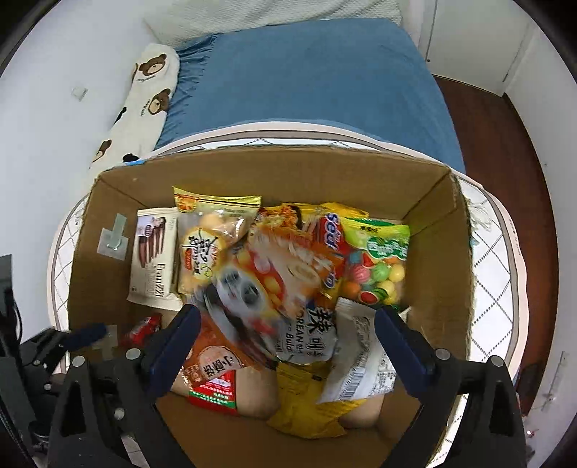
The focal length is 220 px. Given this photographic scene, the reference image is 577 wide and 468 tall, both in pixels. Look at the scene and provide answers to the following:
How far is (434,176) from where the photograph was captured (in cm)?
13.0

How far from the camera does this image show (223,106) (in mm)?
709

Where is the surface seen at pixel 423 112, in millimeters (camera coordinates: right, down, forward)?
(450, -432, 540)

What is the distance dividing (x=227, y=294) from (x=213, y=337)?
2.31 inches

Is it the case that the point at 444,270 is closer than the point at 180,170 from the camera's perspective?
Yes

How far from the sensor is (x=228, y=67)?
75.1 cm

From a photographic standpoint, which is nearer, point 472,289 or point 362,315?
point 472,289

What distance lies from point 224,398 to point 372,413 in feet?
0.52

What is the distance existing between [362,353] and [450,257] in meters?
0.09

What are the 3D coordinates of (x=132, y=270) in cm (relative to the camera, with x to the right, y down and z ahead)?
(-17.6, 3.2, 20.7)

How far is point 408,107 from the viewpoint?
553 mm

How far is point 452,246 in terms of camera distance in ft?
0.41

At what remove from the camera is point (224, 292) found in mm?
166

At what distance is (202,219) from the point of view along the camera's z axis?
196mm

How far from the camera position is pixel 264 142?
27.3 centimetres

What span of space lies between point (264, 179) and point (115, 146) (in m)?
1.00

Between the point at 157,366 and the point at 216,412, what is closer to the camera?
the point at 157,366

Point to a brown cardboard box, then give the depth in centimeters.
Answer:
[252, 169], 16.0 centimeters
